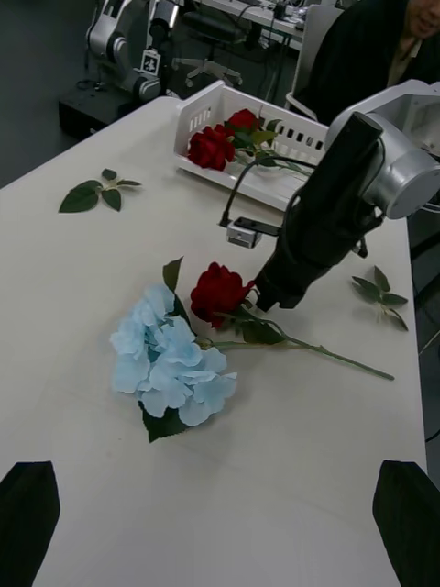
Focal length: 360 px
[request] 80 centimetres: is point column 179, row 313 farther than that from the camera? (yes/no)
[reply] No.
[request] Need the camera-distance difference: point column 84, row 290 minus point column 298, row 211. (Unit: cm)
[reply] 8
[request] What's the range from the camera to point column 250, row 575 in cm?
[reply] 32
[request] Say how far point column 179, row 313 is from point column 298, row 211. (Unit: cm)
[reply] 18
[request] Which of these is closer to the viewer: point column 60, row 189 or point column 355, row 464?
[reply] point column 355, row 464
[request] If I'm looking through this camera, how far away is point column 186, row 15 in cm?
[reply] 295
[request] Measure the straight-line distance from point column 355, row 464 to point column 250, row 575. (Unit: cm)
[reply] 17
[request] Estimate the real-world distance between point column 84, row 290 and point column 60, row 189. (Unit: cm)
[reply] 24
